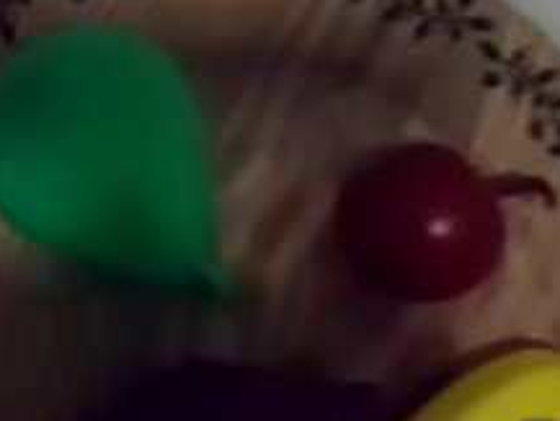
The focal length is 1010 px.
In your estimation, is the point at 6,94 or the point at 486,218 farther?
the point at 486,218

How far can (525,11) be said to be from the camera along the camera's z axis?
341 millimetres

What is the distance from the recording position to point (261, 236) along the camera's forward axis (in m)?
0.312

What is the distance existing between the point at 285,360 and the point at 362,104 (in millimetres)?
85

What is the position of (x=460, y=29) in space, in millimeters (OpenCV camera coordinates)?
(61, -60, 330)

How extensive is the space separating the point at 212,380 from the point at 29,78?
0.094 m

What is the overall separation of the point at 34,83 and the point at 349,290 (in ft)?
0.390

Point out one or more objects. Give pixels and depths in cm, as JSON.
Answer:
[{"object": "pear", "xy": [96, 156], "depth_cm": 25.2}, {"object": "small red fruit", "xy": [424, 223], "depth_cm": 28.1}]

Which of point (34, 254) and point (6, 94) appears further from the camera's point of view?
point (34, 254)

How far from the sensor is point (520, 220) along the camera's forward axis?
1.069ft

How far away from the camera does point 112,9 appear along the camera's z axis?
1.009 ft

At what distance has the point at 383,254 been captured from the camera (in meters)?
0.289

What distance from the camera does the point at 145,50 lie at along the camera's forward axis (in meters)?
0.267

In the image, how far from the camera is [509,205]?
32.6cm

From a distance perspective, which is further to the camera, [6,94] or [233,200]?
[233,200]

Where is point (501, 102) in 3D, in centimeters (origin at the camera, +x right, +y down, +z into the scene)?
(7.4, -3.6, 33.0)

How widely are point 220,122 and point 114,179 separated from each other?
0.219 feet

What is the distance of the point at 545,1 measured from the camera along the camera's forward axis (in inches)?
13.54
